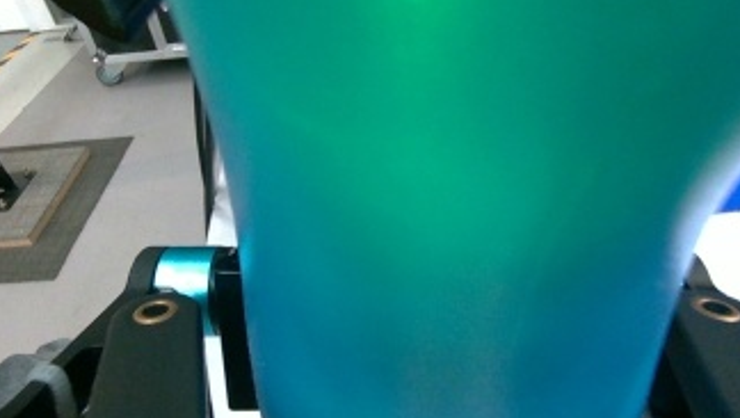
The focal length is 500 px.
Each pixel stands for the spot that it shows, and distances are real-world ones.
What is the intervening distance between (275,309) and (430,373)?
21 mm

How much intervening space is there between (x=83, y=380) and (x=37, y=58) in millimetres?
3333

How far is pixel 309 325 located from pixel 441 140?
0.096 feet

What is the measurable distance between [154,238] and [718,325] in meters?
1.652

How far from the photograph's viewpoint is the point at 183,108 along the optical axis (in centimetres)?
217.2

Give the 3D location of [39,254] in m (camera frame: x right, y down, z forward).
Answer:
(-1.044, 0.145, 1.528)

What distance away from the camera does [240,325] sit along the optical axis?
0.295ft

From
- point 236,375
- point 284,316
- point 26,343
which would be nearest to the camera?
point 284,316

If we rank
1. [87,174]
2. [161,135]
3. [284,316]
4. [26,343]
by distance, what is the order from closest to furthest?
[284,316]
[26,343]
[87,174]
[161,135]

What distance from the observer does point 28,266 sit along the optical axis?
1491 millimetres

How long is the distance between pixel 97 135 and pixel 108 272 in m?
0.863

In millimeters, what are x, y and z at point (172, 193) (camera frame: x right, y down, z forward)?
(-695, -57, 1717)

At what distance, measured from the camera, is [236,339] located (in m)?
0.090

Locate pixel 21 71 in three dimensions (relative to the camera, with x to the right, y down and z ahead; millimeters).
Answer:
(-1901, -748, 2593)

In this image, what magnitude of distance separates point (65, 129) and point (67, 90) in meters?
0.420

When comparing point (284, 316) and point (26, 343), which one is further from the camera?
point (26, 343)

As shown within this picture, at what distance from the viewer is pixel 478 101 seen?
4.3 cm

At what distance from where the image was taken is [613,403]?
0.066 m

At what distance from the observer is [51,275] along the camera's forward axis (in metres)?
1.460

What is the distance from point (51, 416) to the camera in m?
0.066

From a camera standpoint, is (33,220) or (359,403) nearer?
(359,403)

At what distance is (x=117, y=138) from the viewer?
2.018 m

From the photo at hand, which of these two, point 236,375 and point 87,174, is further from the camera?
point 87,174
